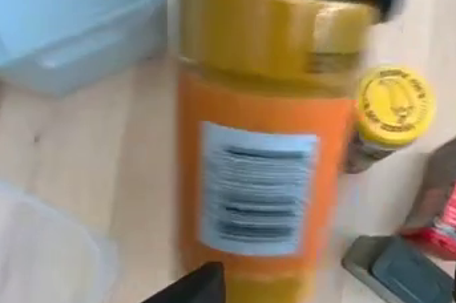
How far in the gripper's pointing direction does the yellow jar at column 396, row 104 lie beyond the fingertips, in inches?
Roughly 6.3 inches.
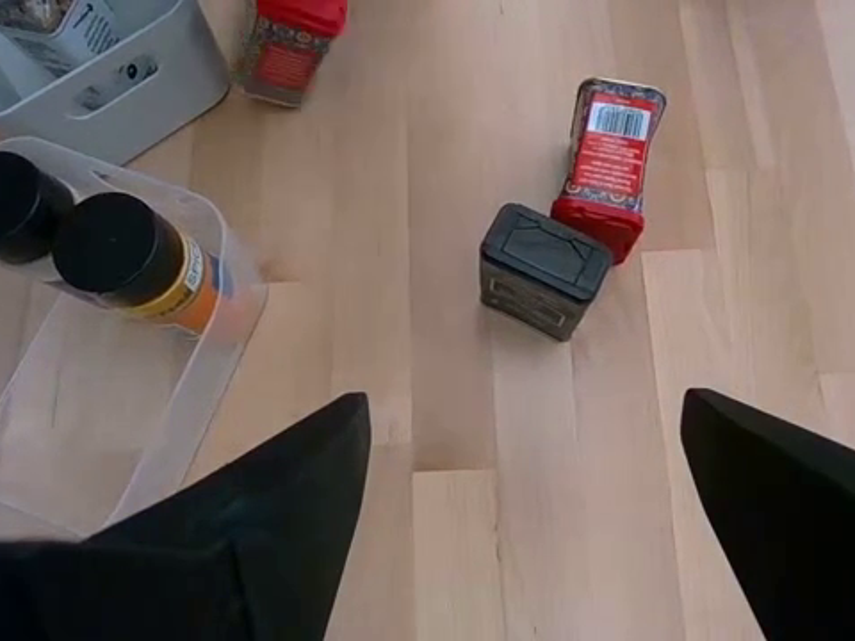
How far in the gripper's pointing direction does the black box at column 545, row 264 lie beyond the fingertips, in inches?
Roughly 6.4 inches.
